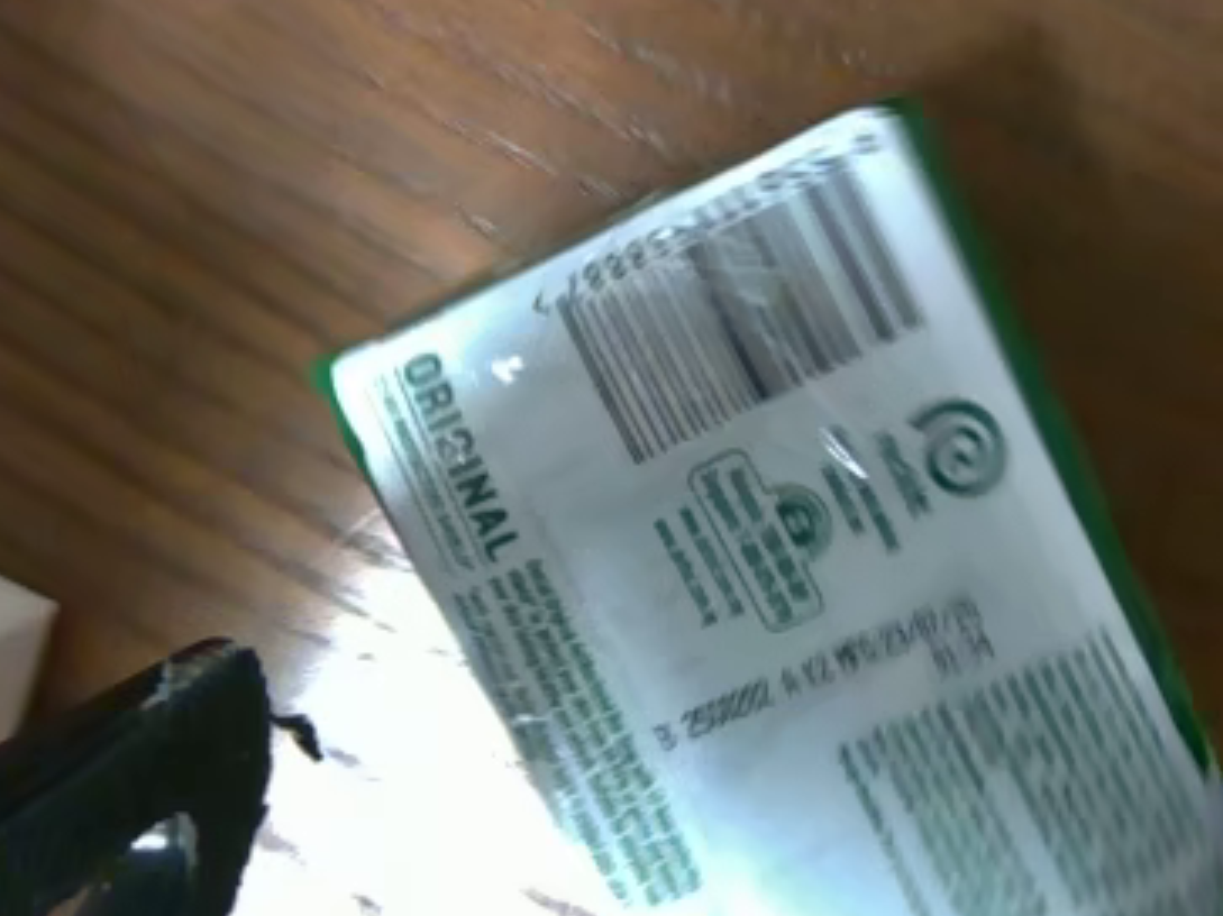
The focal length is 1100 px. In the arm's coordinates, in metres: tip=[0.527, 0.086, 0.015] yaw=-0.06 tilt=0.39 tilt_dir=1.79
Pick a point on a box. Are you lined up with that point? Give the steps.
Box: pixel (719, 463)
Where the gripper would land: (749, 743)
Gap right in the picture ≈ -0.001 m
Gap up in the picture ≈ 0.026 m
Picture right, in the arm's axes = (cos(yaw), sin(yaw)) = (cos(-0.06), sin(-0.06)) = (0.998, -0.060)
Picture up, in the arm's axes = (-sin(yaw), cos(yaw)) = (0.060, 0.998)
Move = gap right * picture right + gap up * picture up = -0.001 * (0.998, -0.060) + 0.026 * (0.060, 0.998) = (0.001, 0.026) m
Goal = tip + move = (0.527, 0.086) + (0.001, 0.026) = (0.528, 0.112) m
Distance to move = sqrt(0.001^2 + 0.026^2) = 0.026 m
Lined up (within 0.02 m)? 0.026 >= 0.02, so no
